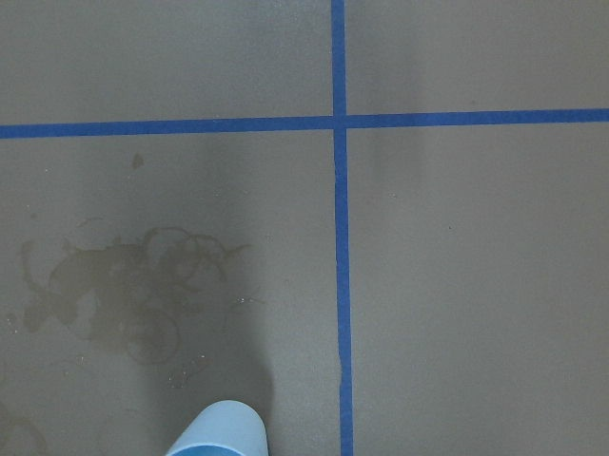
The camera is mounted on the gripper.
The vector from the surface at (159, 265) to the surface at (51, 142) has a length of 124 millimeters.
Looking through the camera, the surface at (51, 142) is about 334 millimeters away.
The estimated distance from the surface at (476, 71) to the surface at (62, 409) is 414 millimeters.
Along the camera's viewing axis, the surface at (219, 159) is 335 millimeters out.
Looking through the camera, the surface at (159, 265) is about 339 millimeters away.
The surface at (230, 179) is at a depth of 336 millimeters.
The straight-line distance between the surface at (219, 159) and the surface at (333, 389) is 201 millimeters.
